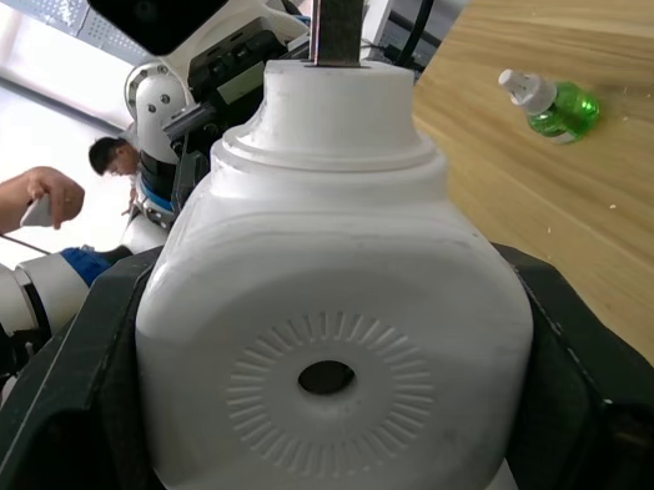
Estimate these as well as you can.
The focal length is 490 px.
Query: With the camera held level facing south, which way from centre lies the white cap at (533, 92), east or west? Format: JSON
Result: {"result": "west"}
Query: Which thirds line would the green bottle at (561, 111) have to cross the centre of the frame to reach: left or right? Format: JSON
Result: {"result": "left"}
